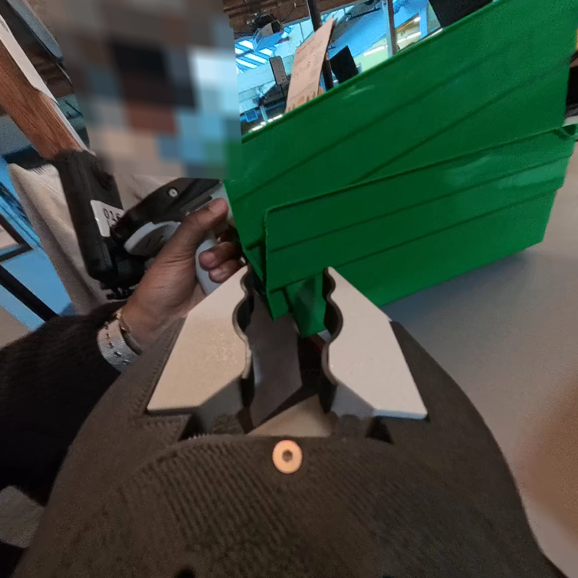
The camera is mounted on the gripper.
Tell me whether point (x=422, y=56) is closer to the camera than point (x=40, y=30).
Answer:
yes
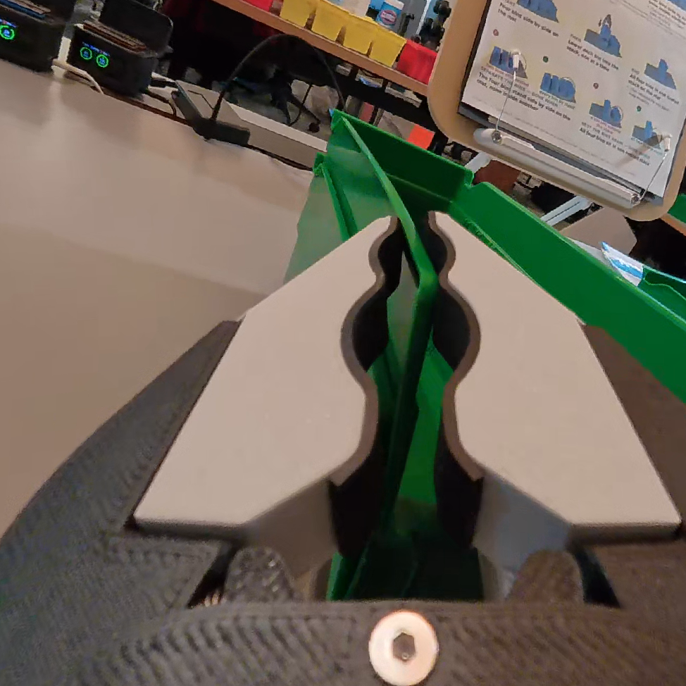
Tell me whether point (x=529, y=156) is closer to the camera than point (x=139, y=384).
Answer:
no
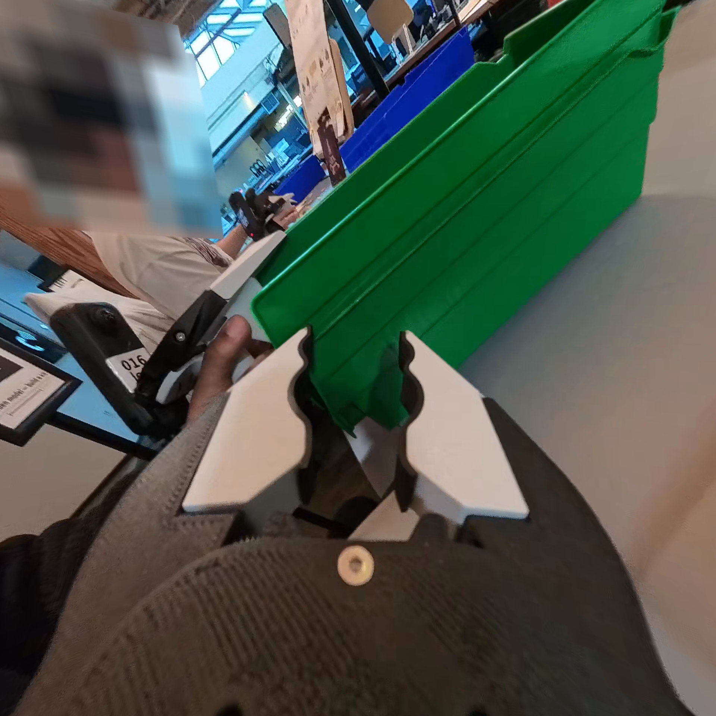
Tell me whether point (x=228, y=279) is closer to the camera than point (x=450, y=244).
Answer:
no
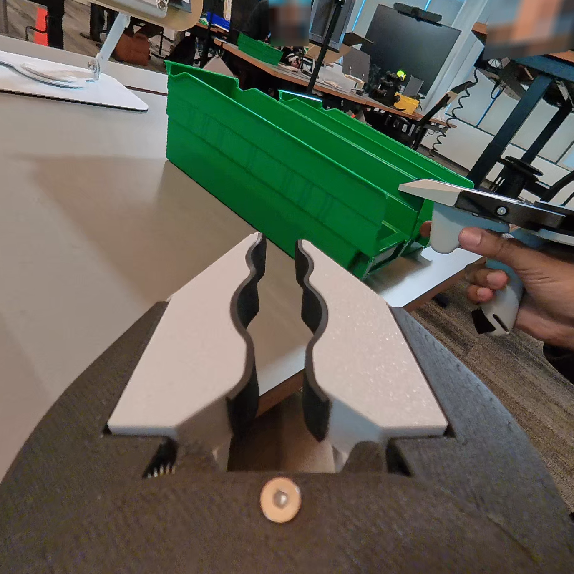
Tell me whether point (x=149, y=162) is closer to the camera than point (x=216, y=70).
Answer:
yes
